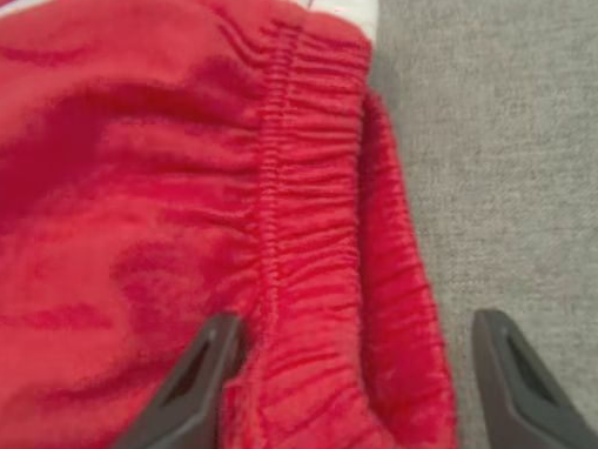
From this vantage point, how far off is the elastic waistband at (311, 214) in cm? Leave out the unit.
10.6
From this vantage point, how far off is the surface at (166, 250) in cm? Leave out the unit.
10.6
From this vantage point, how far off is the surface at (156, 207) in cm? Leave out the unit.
11.0
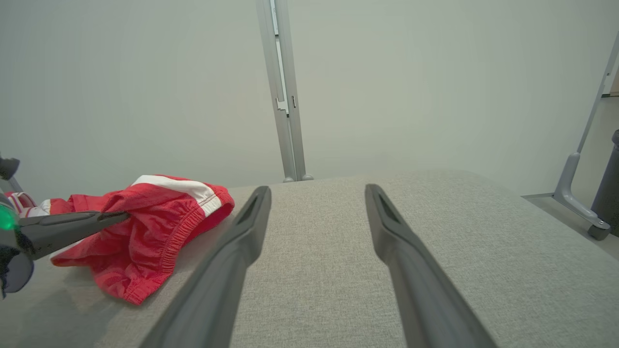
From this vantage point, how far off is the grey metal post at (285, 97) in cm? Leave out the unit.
70.8
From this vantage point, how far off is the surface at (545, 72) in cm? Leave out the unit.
67.9
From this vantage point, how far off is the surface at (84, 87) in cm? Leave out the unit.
66.9
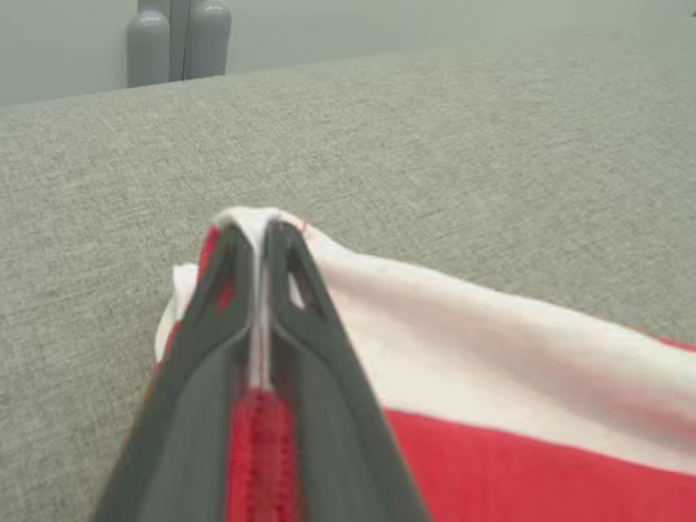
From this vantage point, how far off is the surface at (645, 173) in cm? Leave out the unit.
24.3
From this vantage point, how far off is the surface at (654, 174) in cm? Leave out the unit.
24.6
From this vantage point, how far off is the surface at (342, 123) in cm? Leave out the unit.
21.8
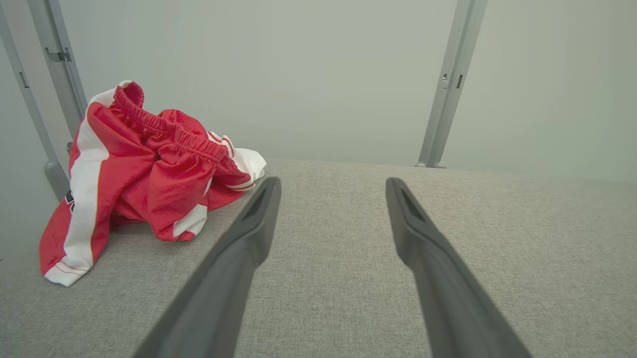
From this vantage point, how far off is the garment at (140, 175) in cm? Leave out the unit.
28.3
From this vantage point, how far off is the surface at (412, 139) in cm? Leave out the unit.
75.9
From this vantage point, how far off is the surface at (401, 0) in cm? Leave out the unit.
59.0
